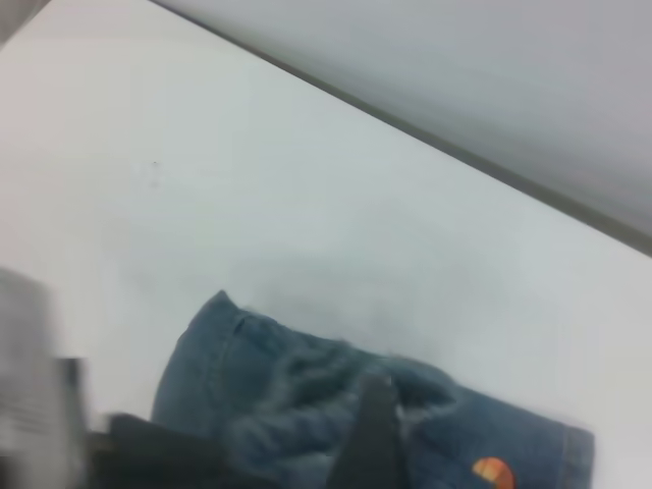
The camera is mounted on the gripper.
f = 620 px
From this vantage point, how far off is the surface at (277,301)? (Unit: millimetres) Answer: Roughly 506 millimeters from the viewpoint.
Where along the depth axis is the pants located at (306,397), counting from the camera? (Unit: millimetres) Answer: Somewhere near 440 millimeters.
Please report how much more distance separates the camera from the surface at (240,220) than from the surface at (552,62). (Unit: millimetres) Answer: The surface at (240,220) sits 126 millimeters further back.
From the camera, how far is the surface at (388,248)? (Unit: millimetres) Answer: 494 millimeters.
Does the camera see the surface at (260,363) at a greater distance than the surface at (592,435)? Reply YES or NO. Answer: YES
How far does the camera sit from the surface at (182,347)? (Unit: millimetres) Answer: That's 496 millimeters.
